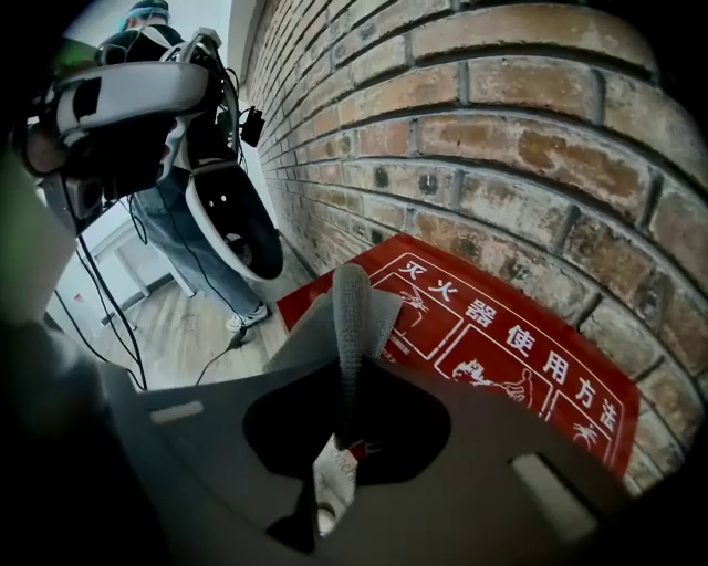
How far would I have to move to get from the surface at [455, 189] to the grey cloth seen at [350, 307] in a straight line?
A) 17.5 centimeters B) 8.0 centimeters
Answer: A) 17.5 centimeters
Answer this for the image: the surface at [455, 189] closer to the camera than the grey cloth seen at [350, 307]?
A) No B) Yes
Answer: A) No
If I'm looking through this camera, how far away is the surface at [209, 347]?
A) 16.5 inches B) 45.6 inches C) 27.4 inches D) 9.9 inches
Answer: C) 27.4 inches
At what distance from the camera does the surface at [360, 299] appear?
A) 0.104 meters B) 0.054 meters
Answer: A) 0.104 meters
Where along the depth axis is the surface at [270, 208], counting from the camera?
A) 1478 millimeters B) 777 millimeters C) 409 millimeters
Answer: A) 1478 millimeters
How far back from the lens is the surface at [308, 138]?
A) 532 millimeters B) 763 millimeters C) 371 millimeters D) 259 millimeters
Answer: C) 371 millimeters
